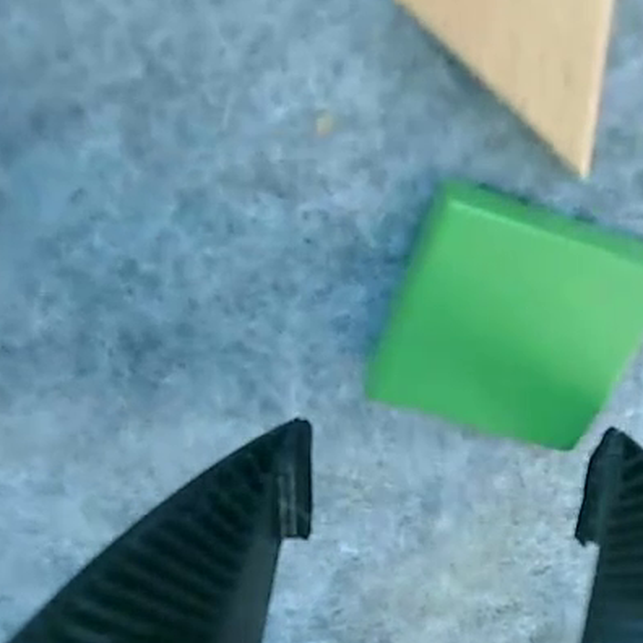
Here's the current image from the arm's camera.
What's the green square's width? A rough figure will do. Answer in a sentence. -> The width of the green square is 3 cm.
Camera distance of the green square? A rough figure will do. Answer in a sentence. -> Looking through the camera, the green square is about 10 cm away.
